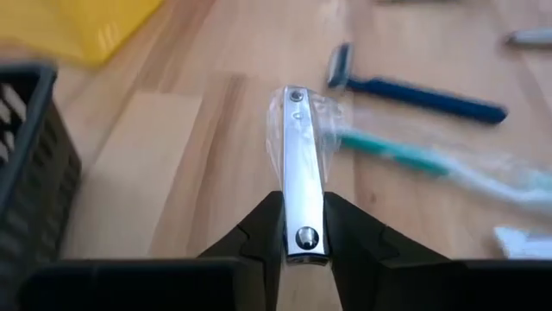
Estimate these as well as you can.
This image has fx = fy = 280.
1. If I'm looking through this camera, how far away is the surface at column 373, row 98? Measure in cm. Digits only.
18.4
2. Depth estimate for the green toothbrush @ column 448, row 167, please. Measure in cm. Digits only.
15.8
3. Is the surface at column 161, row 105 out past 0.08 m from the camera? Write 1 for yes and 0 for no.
1
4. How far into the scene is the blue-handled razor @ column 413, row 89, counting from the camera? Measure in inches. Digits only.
7.1
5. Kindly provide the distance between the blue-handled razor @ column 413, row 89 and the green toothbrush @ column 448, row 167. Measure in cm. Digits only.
5.5
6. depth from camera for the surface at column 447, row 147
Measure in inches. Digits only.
6.6
